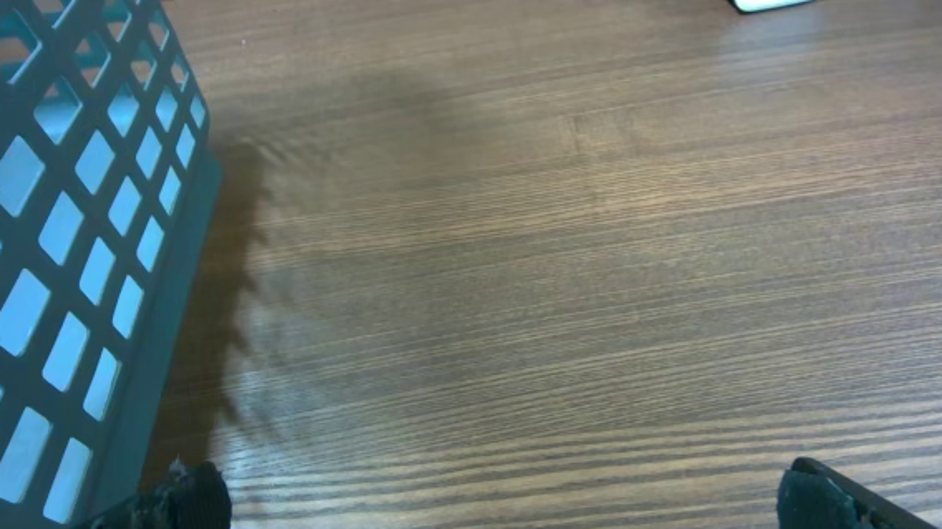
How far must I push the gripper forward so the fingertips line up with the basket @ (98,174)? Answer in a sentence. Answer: The gripper's remaining advance to be level with the basket @ (98,174) is 14 centimeters.
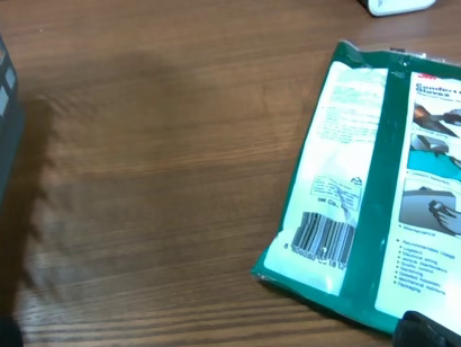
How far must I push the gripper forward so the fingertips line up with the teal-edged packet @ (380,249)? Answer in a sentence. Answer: The gripper's remaining advance to be level with the teal-edged packet @ (380,249) is 12 centimeters.
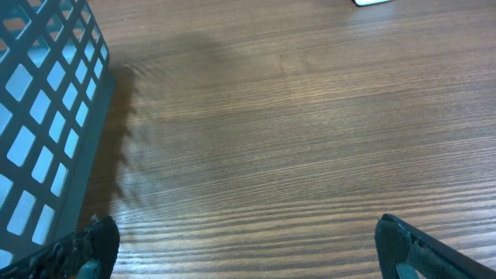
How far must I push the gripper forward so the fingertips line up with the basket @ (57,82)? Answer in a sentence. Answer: The gripper's remaining advance to be level with the basket @ (57,82) is 14 centimeters.
